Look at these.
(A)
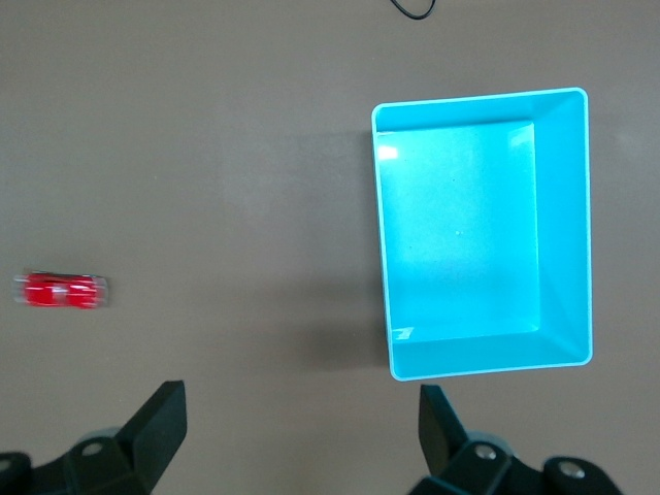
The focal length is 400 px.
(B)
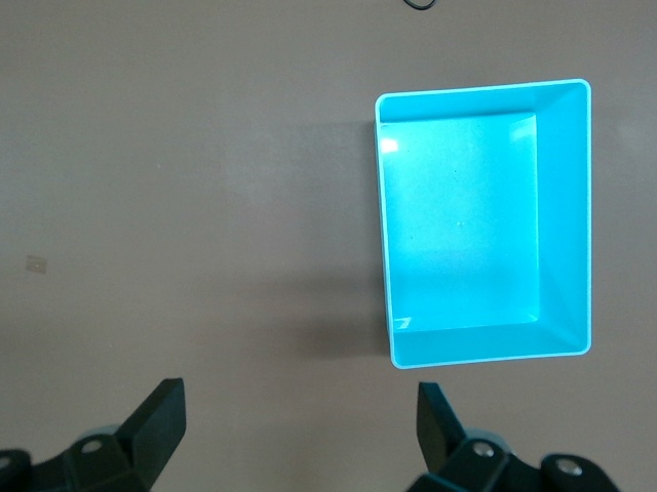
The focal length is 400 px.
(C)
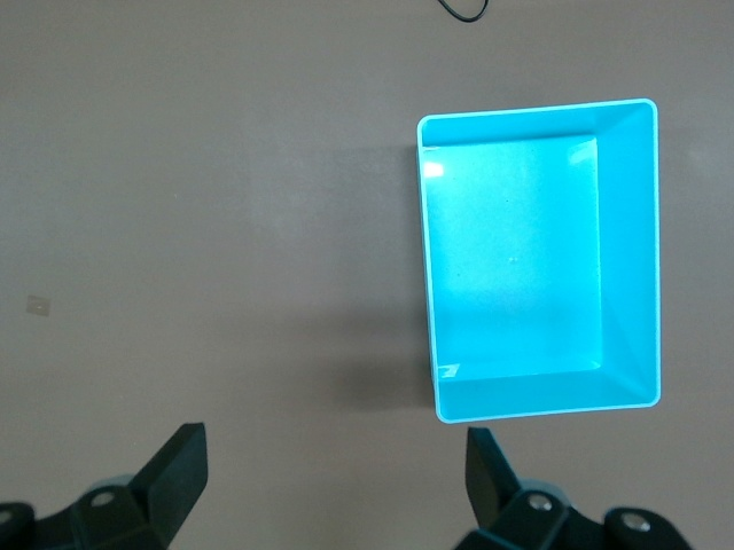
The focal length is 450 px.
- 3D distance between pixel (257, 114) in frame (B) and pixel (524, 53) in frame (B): 14 inches.
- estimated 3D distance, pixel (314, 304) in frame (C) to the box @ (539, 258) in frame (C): 11 inches.
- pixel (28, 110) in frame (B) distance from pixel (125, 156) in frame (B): 6 inches.
